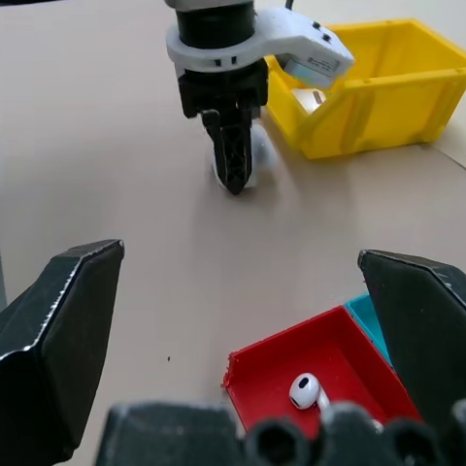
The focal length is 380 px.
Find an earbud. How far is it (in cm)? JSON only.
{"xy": [308, 393], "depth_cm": 20.0}
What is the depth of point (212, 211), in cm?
30.9
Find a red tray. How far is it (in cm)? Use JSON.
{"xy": [329, 347], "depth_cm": 22.8}
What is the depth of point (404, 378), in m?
0.081
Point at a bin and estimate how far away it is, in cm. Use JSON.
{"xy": [398, 97], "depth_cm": 32.1}
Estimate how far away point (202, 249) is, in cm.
28.2
